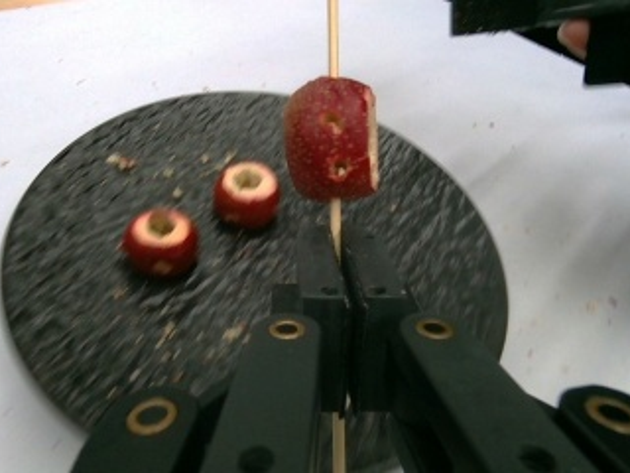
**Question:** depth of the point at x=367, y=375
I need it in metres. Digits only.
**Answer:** 0.079

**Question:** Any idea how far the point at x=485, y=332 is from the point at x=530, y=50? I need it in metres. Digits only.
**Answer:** 0.371

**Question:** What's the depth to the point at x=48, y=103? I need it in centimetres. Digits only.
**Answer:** 24.7

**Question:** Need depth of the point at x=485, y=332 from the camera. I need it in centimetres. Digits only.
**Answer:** 17.2

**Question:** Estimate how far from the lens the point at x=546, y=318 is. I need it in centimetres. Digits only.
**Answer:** 21.0

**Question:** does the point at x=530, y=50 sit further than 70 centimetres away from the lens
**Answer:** Nope

